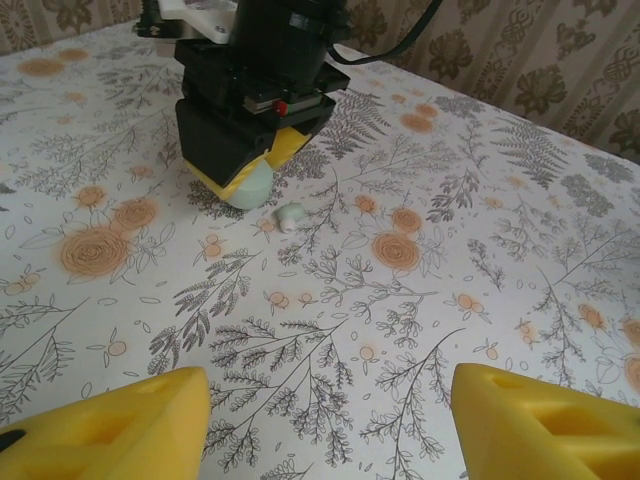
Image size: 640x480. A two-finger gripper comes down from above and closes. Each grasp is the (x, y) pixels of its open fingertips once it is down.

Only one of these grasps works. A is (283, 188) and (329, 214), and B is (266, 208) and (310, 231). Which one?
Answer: B

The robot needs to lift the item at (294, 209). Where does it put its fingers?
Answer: [[252, 204], [329, 232]]

